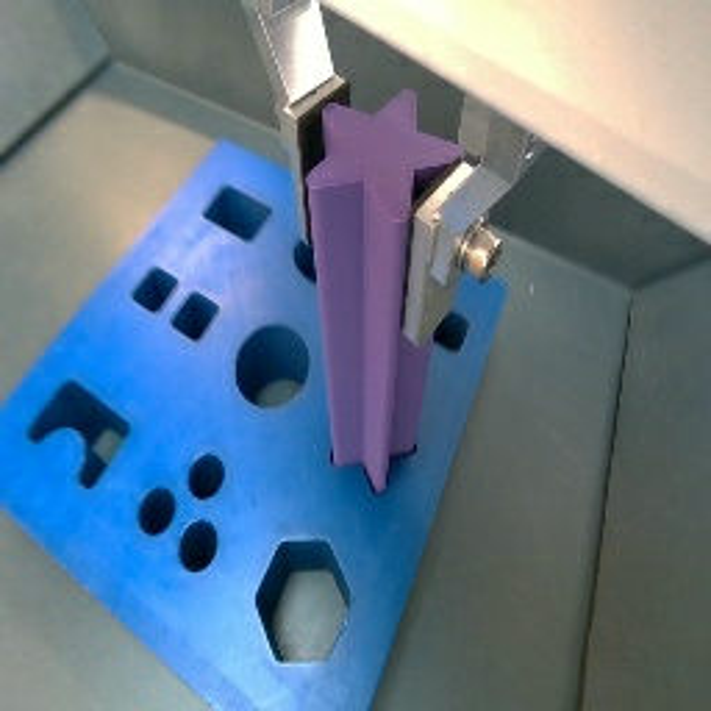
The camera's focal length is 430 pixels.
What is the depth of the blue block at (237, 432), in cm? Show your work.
Actual size ≈ 22.5 cm
Opposite edges: (60, 339), (426, 531)
Size in pixels = √((426 - 60)² + (531 - 339)²) = 413 px
Depth = focal length × actual size / size in pixels = 430 × 22.5 / 413 = 23.4 cm
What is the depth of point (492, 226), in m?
0.358
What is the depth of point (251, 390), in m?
0.284
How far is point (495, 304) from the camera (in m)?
0.269
